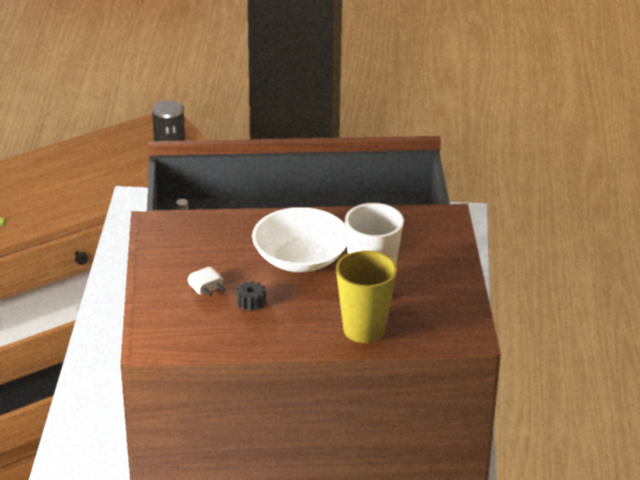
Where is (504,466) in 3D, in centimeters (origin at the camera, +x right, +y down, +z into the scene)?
(39.5, 48.4, 348.6)

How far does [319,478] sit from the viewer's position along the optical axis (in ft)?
6.75

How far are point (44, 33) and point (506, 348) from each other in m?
1.95

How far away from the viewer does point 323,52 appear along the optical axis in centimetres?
387.6

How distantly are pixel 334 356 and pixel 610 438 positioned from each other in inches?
68.93

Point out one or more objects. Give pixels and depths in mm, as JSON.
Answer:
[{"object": "gear", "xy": [251, 296], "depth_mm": 2007}, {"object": "bowl", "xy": [300, 239], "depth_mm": 2130}]

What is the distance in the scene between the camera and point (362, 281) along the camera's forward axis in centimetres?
198.0

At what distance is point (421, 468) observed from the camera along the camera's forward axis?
205.5cm

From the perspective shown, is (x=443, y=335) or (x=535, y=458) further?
(x=535, y=458)

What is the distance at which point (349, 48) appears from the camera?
492.8 centimetres

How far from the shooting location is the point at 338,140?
7.725 ft

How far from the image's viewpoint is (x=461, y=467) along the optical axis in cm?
205.8

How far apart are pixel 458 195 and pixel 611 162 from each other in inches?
18.06

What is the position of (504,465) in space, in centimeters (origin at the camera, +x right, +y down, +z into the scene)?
(39.5, 48.3, 348.9)

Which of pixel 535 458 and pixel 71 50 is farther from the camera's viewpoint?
pixel 71 50

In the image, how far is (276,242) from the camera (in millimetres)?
2118

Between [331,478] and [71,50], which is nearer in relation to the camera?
[331,478]

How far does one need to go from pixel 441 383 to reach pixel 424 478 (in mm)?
160
